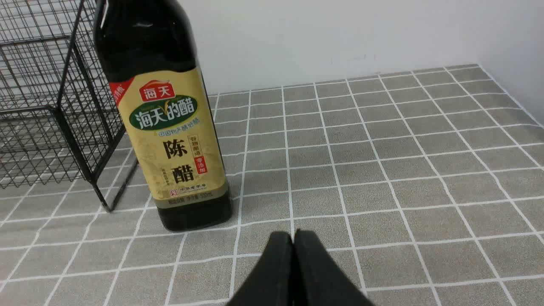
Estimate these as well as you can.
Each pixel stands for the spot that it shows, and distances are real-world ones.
The distance separating pixel (517, 139) and pixel (469, 100) is roughly 9.3 centimetres.
Seen from the camera, the side wall @ (518, 46) lies at a depth of 55.7 centimetres.
From pixel (159, 239) to the side wall @ (518, 46) it is 55.1 centimetres.
